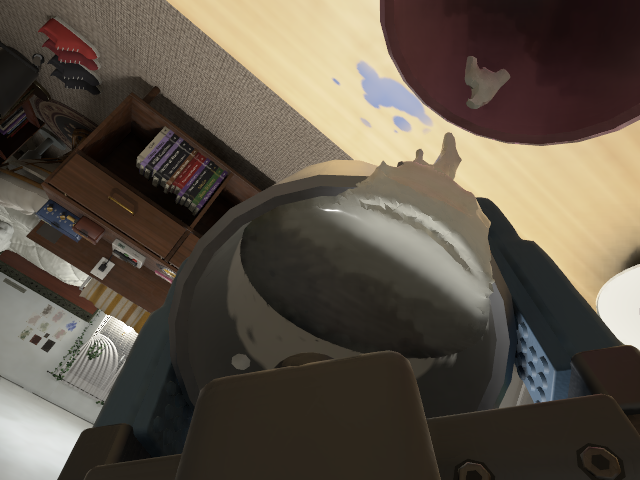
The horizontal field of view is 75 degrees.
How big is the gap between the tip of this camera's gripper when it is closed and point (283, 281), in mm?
20

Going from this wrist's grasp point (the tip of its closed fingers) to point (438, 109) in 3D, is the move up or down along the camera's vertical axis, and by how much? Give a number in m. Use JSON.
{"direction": "up", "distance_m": 0.042}

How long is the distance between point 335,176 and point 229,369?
0.195 feet

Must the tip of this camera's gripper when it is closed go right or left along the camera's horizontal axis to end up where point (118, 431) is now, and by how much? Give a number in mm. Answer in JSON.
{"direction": "left", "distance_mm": 42}

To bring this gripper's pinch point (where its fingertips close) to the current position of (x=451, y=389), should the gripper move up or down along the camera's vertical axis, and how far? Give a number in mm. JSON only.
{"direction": "down", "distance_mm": 33}

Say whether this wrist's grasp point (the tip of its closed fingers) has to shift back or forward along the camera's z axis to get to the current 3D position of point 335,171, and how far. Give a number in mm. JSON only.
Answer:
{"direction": "back", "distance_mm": 40}

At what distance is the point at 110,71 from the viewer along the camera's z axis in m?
2.18

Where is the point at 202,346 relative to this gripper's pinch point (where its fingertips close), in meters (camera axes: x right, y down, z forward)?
(-0.032, 0.022, -0.032)

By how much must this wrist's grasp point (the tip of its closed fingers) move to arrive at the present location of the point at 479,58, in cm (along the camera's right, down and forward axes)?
(4.7, -6.2, 0.6)

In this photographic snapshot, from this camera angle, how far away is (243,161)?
228.0 centimetres

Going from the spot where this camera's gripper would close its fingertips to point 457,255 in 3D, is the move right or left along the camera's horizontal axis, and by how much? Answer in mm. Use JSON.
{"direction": "right", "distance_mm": 21}

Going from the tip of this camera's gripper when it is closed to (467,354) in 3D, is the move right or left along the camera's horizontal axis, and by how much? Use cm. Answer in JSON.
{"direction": "right", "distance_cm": 3.1}

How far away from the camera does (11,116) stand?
315.3 cm

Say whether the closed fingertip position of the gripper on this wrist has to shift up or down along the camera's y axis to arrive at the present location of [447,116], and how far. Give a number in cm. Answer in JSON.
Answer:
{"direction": "up", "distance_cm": 4.0}

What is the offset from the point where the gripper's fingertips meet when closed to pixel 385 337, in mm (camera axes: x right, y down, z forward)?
(15, 27, 0)

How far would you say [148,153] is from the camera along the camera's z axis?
2012 millimetres

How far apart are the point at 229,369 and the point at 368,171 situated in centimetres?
6.1

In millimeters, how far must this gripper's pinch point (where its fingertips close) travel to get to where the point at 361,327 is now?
27

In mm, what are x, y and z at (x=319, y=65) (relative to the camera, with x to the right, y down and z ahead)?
(0, -104, 246)

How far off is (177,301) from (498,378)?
0.220ft
